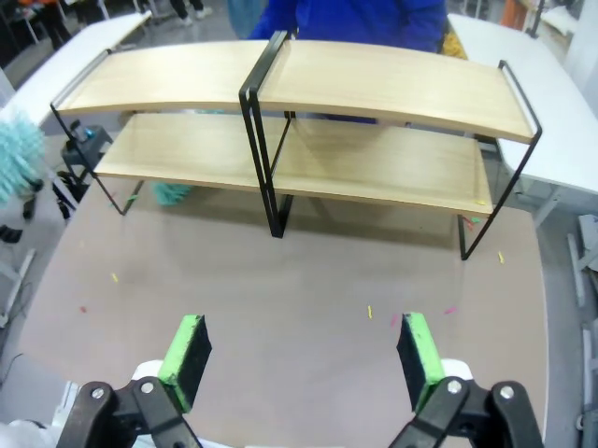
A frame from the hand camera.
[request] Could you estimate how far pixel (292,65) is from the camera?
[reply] In camera coordinates, pixel (292,65) has a depth of 47.2 cm.
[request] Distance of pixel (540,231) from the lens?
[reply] Relative to the camera, pixel (540,231) sits at a depth of 147.1 cm.
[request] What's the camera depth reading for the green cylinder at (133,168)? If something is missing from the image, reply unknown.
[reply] unknown
